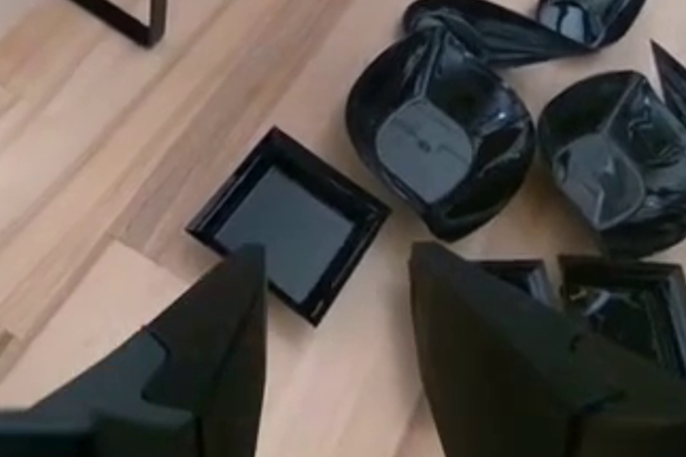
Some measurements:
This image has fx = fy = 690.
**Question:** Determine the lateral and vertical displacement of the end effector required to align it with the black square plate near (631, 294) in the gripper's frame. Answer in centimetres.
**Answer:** 14 right, then 10 down

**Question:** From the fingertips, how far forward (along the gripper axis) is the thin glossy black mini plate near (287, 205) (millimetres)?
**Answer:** 167

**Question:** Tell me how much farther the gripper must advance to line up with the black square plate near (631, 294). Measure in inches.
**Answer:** 7

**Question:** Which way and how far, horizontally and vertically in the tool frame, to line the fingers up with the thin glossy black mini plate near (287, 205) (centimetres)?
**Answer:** 1 left, then 6 down

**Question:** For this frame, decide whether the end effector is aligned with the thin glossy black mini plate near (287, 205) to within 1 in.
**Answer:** No

